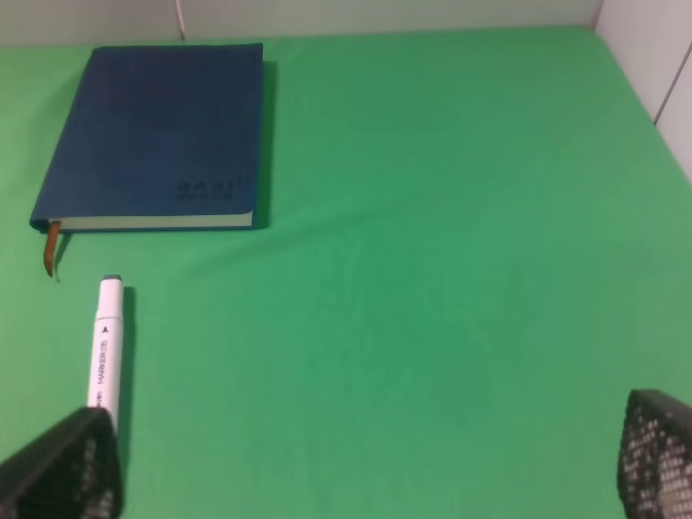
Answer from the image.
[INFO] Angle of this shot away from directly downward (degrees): 40°
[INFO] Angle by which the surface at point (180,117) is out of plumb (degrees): 89°
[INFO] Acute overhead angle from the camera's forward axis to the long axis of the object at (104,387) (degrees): 9°
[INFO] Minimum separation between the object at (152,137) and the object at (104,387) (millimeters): 53 millimeters
